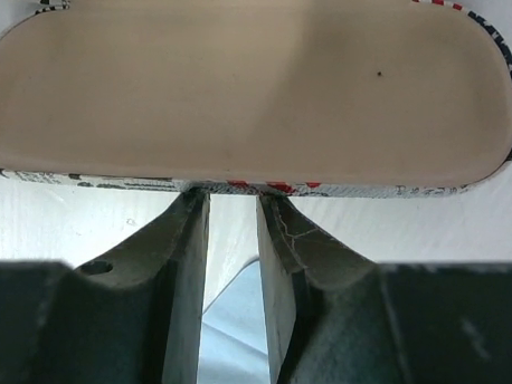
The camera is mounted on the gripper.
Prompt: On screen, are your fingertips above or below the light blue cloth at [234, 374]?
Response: above

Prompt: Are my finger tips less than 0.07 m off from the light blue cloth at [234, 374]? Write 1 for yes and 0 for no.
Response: 0

